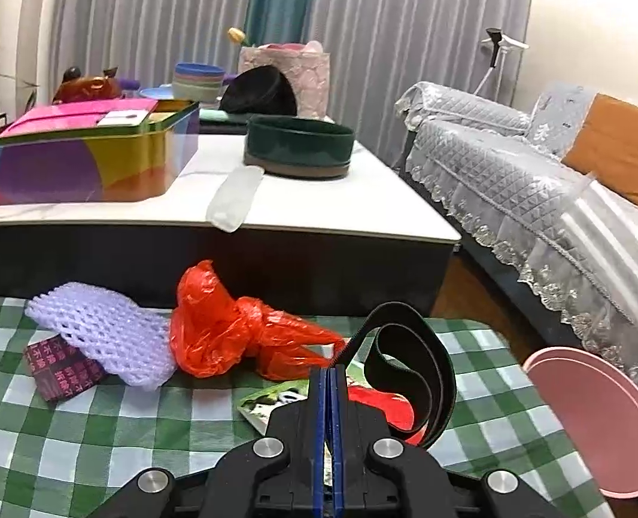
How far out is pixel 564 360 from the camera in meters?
0.42

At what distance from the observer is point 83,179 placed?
0.970 ft

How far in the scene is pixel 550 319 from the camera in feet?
2.57

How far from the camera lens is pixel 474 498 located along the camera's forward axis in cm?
6.3

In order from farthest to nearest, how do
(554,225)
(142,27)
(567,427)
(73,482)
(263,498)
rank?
1. (142,27)
2. (554,225)
3. (567,427)
4. (73,482)
5. (263,498)

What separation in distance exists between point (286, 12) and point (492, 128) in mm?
1245

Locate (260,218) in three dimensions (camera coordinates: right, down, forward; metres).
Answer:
(-0.052, -0.036, 0.319)

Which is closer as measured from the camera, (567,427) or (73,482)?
(73,482)

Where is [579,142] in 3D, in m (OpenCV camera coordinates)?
(1.081, -0.513, 1.209)

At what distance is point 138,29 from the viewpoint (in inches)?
62.61

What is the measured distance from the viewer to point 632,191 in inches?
37.39

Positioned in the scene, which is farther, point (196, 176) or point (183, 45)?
point (183, 45)

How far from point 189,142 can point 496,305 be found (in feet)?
3.15

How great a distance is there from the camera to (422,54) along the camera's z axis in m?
1.93

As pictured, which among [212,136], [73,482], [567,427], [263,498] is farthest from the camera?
[212,136]

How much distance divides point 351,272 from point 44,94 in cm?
198.5

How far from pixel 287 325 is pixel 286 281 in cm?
6.5

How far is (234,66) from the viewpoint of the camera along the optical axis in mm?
1809

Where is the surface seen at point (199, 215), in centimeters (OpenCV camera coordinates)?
(-10.4, -3.8, 30.7)

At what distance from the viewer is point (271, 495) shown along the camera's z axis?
0.211 ft

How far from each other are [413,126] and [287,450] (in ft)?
5.65

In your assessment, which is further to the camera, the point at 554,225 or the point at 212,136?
the point at 554,225

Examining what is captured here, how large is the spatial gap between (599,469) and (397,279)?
1.490 feet
